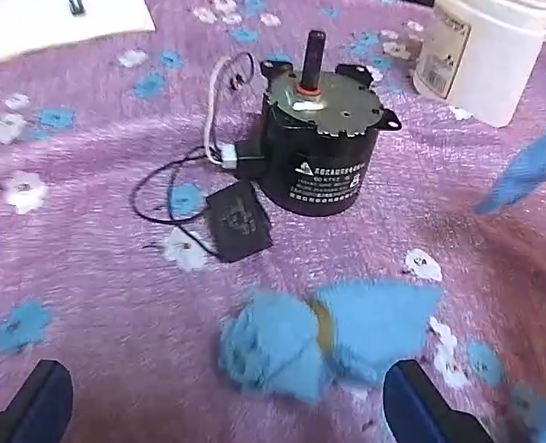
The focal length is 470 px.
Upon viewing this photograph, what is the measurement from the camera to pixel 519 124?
13.24 inches

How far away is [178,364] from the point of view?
176 mm

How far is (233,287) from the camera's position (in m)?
0.20

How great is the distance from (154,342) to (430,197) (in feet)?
0.57

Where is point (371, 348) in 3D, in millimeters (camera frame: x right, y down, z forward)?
(37, 47, 168)

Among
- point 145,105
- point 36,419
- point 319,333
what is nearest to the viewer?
point 36,419

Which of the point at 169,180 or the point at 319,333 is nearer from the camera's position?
the point at 319,333

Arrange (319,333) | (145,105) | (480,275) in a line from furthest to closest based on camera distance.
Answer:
1. (145,105)
2. (480,275)
3. (319,333)

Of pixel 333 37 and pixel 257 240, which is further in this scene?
pixel 333 37

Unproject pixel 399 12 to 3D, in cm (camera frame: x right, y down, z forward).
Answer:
(14.2, -22.7, 46.4)

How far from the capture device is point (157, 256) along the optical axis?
0.21m

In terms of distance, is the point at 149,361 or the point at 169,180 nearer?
the point at 149,361

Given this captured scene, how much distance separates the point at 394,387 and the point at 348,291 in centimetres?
7.0

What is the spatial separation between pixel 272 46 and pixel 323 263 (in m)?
0.22

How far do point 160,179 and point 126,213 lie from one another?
0.096 feet

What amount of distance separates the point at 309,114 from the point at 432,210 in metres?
0.10

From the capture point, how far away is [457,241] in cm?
24.1

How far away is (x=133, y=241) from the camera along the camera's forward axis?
21.5 cm

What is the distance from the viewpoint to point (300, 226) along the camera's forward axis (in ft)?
0.77

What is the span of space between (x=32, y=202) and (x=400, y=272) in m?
0.19

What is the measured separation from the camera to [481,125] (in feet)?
0.95

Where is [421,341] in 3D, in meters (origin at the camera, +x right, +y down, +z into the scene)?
(0.059, 0.046, 0.173)

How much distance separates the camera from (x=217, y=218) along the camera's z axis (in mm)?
217
